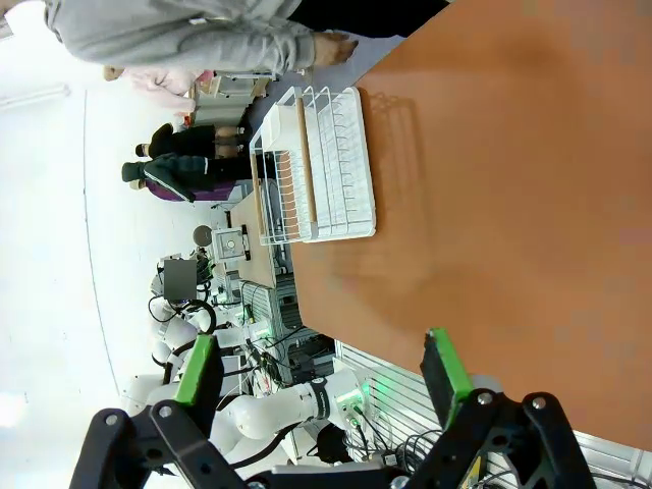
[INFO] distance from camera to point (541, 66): 34.0 cm
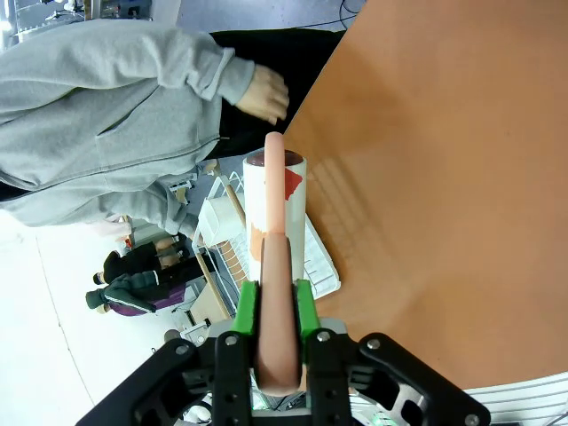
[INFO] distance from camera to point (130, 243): 502.7 cm
